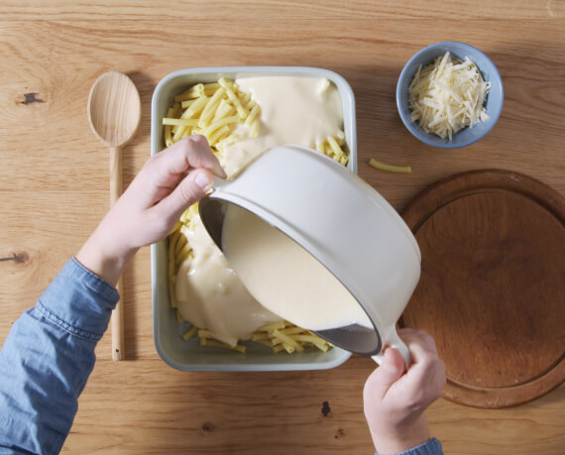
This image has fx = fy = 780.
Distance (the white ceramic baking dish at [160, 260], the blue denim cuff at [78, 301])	4 inches.
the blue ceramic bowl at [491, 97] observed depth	34 inches.
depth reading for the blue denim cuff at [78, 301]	31 inches.
